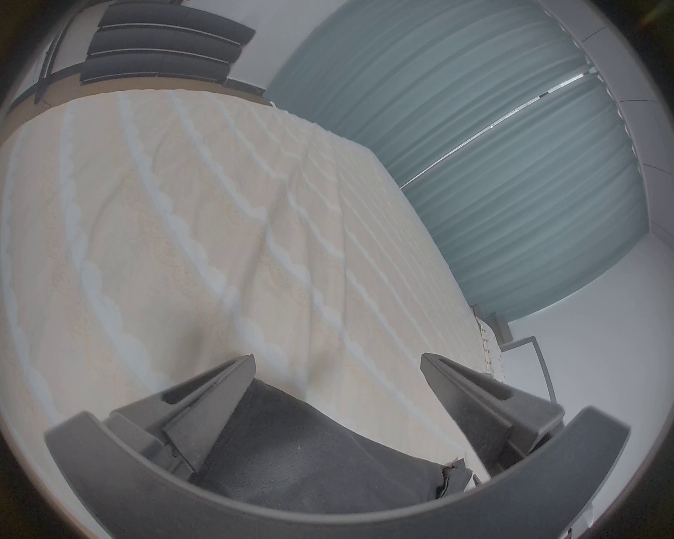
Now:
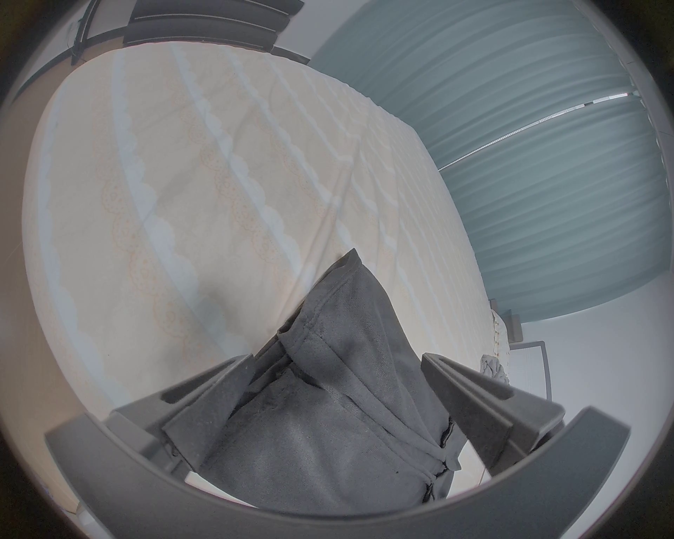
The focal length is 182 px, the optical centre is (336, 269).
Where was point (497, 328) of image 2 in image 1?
[484, 335]
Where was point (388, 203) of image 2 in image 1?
[329, 256]
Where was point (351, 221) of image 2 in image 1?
[263, 310]
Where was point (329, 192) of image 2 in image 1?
[226, 275]
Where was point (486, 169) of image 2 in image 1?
[448, 179]
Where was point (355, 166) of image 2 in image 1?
[277, 218]
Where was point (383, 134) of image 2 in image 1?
[329, 162]
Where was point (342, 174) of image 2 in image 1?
[252, 238]
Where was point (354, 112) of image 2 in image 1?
[289, 141]
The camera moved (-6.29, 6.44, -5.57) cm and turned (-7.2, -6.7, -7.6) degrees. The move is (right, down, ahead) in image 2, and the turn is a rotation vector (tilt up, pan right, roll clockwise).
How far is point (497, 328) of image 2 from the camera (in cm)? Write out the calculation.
Same point in image 1: (484, 335)
Lens distortion: too large to triangulate
Estimated depth ≈ 109.7 cm
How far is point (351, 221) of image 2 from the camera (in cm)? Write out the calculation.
Same point in image 1: (263, 310)
Lens distortion: small
Without the rotation = (263, 310) rotated by (7.2, 6.7, 7.6) degrees = (285, 277)
Disparity in x = 285 - 351 = -66 px
Pixels from centre = 285 - 336 = -51 px
Depth = (focal length * move right - pixels from centre * move ahead) / disparity = (182 * (-6.29) - (-51) * (-5.57)) / (-66) = (-1144.78 - 284.07) / (-66) = -1428.85 / (-66) = 21.6 cm
